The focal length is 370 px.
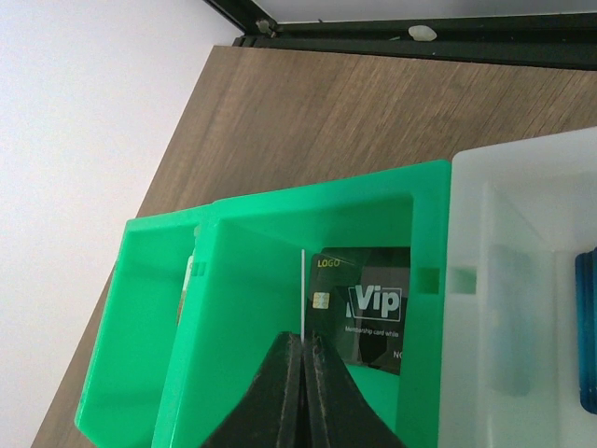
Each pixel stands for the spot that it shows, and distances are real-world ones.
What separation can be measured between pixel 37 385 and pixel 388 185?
1.973ft

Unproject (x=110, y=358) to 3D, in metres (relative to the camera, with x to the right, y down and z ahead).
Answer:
(-0.129, 0.093, 0.249)

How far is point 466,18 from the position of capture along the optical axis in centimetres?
25.2

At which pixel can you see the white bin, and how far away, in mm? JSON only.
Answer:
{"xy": [522, 281], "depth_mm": 109}

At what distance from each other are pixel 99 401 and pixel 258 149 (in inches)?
8.79

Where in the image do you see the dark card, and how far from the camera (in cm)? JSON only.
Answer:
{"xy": [366, 306], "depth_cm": 17.6}

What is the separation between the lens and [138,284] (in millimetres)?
265

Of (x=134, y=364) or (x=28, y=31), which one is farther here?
(x=28, y=31)

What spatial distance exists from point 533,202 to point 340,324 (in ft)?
0.367

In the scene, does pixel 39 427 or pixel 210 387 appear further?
pixel 39 427

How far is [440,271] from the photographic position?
0.095 metres

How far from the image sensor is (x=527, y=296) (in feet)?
0.370

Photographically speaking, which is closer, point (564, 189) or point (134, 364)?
point (564, 189)

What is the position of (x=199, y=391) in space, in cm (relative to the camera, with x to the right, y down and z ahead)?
(-4.4, 7.5, 16.2)

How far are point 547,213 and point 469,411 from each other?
6.0cm

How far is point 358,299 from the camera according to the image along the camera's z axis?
180mm

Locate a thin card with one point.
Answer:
(303, 290)

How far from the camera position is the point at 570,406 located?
0.410ft

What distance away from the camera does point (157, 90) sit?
448mm

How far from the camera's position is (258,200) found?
16.1cm
